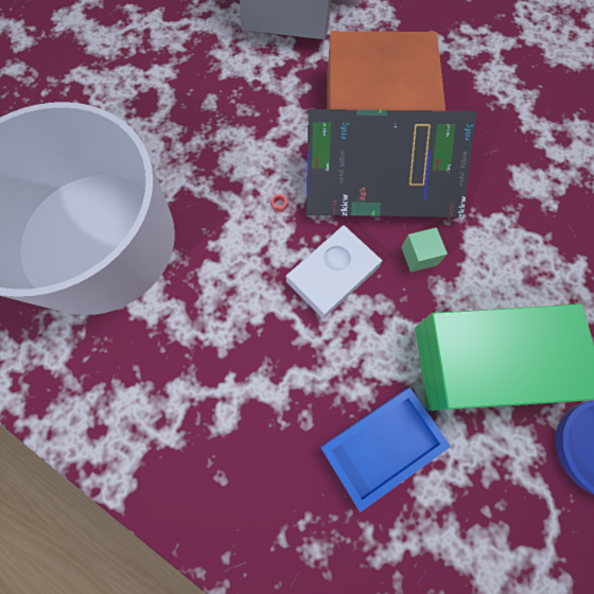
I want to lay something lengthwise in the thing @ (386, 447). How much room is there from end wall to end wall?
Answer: 6.3 centimetres
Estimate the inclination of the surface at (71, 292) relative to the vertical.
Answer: 5°
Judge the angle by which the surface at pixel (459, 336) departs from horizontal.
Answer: 0°
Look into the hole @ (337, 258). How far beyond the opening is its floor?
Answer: 0.5 centimetres
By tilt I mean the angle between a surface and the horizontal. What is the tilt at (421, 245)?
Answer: 0°
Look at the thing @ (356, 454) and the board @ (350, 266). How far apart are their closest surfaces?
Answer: 7.4 centimetres
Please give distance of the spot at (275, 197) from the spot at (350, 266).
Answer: 8.6 centimetres
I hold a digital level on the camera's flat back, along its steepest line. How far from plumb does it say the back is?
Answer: 73°
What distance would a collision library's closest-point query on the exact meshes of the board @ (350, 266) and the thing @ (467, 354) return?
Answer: 5.1 centimetres
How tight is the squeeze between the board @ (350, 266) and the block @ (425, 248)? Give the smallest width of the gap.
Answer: 2.3 centimetres
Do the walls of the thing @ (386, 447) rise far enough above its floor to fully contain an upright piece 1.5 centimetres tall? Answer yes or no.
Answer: No
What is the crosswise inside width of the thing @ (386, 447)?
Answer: 3.5 centimetres
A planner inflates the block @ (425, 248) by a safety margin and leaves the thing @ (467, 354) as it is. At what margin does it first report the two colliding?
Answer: 4.4 centimetres
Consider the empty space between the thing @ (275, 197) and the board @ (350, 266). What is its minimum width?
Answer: 4.6 centimetres
